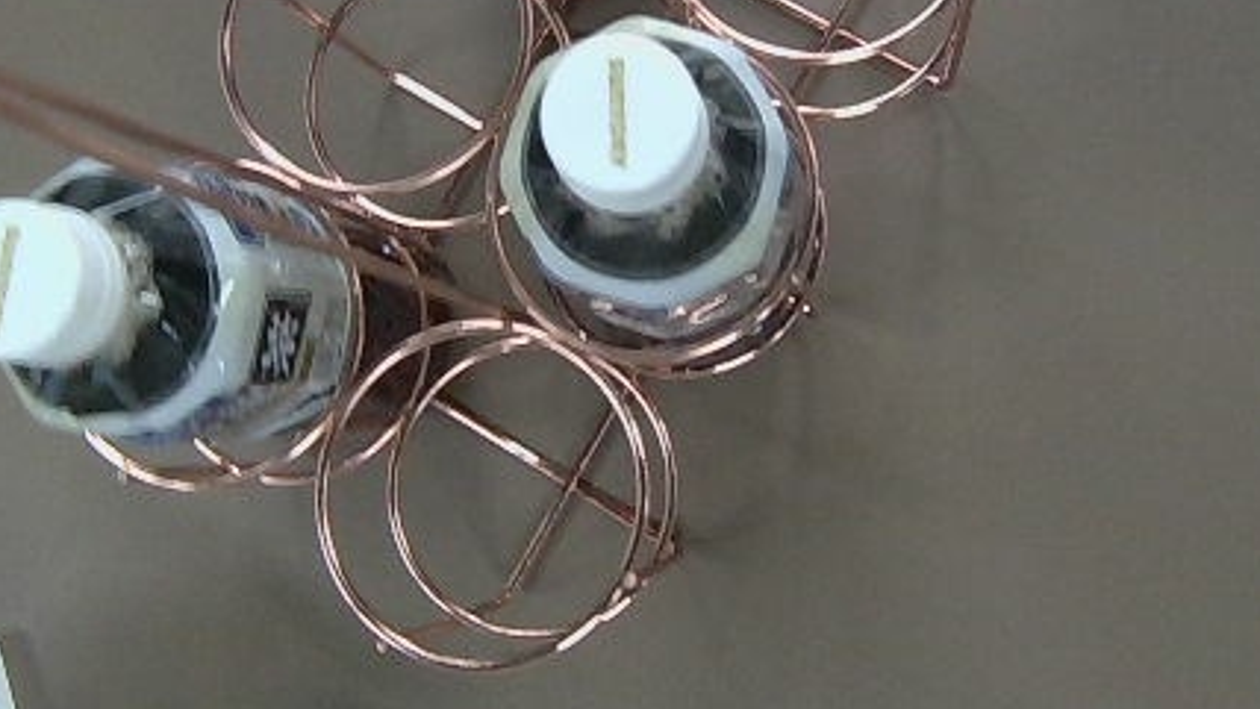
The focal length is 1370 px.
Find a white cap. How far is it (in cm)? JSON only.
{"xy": [619, 110], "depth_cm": 25.2}
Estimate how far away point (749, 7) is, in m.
0.468
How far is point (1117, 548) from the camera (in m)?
0.425
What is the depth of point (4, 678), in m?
0.465
